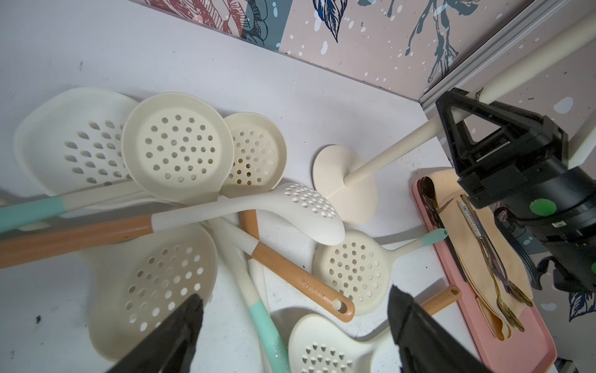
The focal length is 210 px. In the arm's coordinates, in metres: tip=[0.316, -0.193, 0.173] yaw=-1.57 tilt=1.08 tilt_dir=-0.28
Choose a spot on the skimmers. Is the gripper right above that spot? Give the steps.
Skimmers: at (177, 148)
Spot straight below the gripper: (225, 309)
Error right in the picture ≈ -0.081 m
Error up in the picture ≈ 0.136 m
Picture right, in the arm's axes = (cos(yaw), sin(yaw)) = (cos(-1.57), sin(-1.57)) = (0.001, -1.000)
Picture up, in the arm's axes = (-sin(yaw), cos(yaw)) = (1.000, 0.001)
Move = error right × picture right + error up × picture up = -0.081 × (0.001, -1.000) + 0.136 × (1.000, 0.001) = (0.136, 0.081) m
New position = tip + move = (0.316, -0.193) + (0.136, 0.081) = (0.452, -0.112) m
Distance to move = √(0.136² + 0.081²) = 0.158 m
Lined up (within 0.02 m)? 0.158 ≥ 0.02, so no
